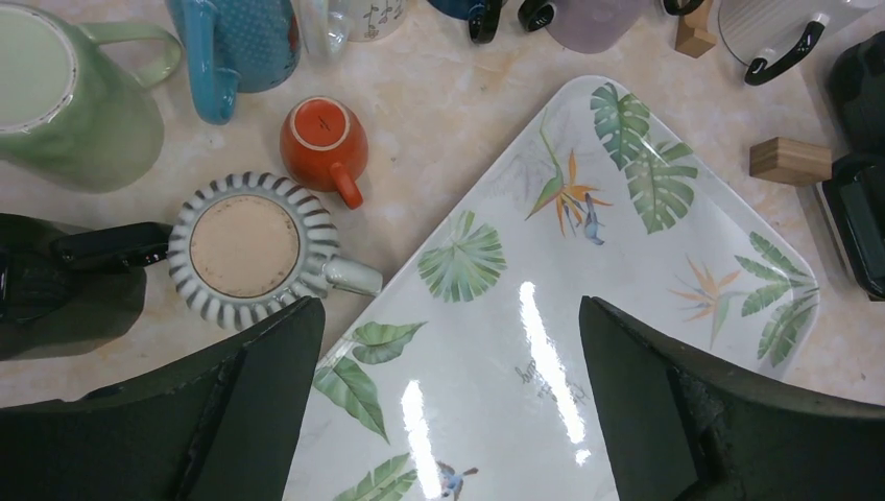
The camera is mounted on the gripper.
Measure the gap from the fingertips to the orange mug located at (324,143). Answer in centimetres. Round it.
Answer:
19 centimetres.
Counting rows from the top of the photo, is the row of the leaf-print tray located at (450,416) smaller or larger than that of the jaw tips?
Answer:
Larger.
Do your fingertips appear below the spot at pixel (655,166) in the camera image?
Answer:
Yes.
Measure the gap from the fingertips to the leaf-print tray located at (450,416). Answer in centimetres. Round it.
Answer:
21 centimetres.
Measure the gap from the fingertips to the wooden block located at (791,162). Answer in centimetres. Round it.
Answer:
41 centimetres.
